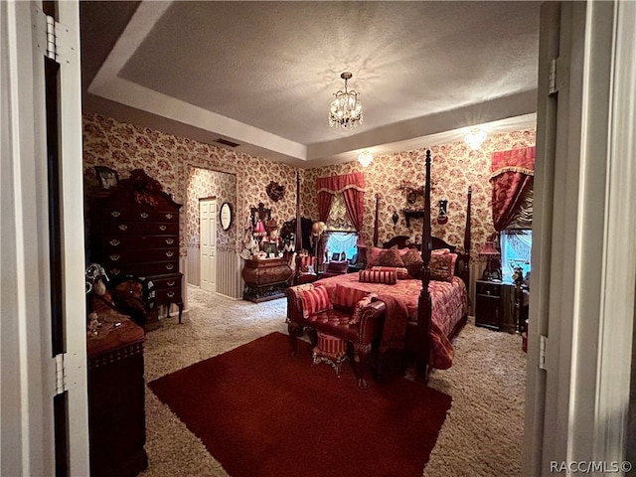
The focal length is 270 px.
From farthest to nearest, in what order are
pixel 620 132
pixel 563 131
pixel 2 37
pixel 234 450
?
pixel 234 450, pixel 563 131, pixel 620 132, pixel 2 37

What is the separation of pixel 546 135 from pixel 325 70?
7.93 feet

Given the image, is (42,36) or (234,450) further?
(234,450)

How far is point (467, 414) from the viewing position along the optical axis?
79.7 inches

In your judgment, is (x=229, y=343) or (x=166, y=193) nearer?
(x=229, y=343)

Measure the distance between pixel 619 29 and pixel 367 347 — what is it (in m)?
2.24

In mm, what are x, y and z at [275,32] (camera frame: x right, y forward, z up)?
(-338, 2189, 1650)

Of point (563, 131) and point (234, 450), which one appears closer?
point (563, 131)

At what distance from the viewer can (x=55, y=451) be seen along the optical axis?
0.69 meters

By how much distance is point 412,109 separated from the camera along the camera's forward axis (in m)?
3.65

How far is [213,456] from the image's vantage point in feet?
5.39

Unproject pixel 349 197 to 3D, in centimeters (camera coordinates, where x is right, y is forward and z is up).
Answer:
(62, 546, 82)

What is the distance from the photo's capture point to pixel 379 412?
2.04 metres

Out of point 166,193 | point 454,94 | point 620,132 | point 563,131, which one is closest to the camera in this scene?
point 620,132

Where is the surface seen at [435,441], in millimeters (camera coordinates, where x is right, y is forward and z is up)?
(761, 1769, -1313)

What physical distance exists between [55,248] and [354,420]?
79.1 inches

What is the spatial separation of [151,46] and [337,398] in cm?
338

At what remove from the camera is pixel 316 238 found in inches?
230

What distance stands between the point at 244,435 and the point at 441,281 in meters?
3.01

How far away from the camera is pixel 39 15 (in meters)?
0.64

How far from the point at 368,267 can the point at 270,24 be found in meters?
3.44

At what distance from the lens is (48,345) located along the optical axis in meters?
0.64

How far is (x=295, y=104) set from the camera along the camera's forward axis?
3.56 metres
